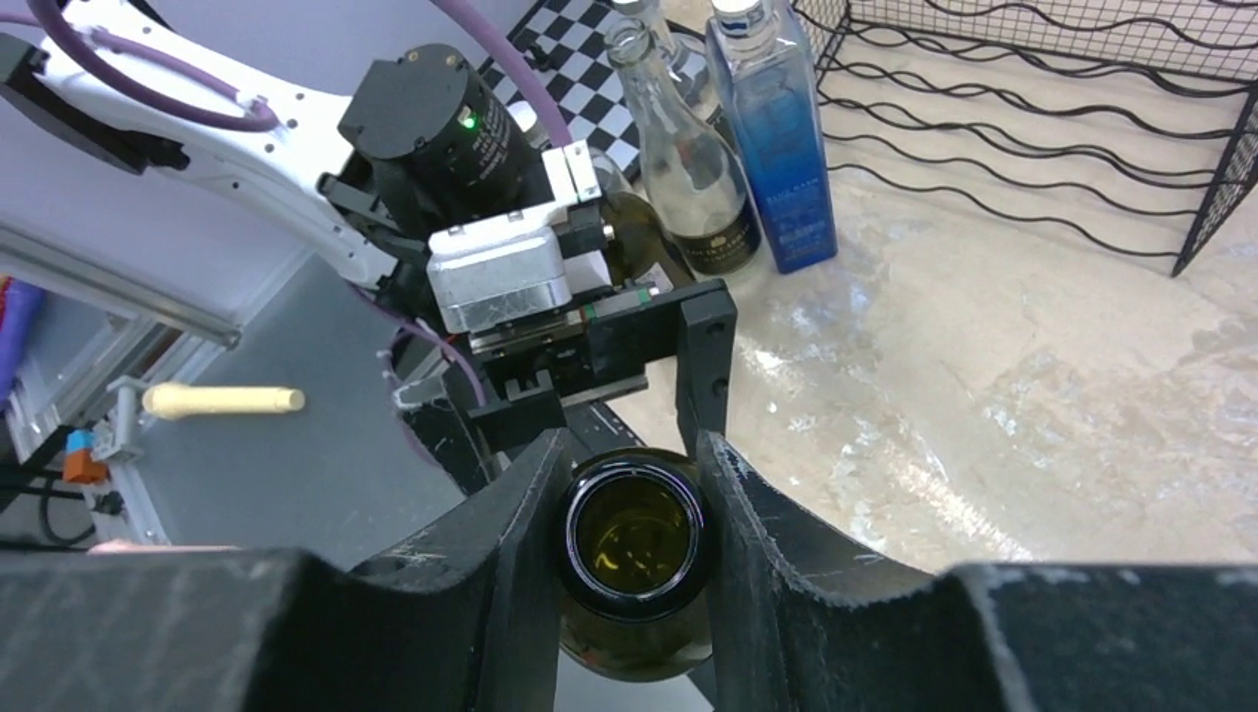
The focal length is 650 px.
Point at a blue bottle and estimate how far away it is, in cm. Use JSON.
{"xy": [757, 40], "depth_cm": 38.2}
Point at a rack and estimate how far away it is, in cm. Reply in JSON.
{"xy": [1055, 111], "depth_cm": 59.4}
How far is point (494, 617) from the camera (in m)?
0.074
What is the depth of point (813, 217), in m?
0.553
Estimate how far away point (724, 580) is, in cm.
10.5
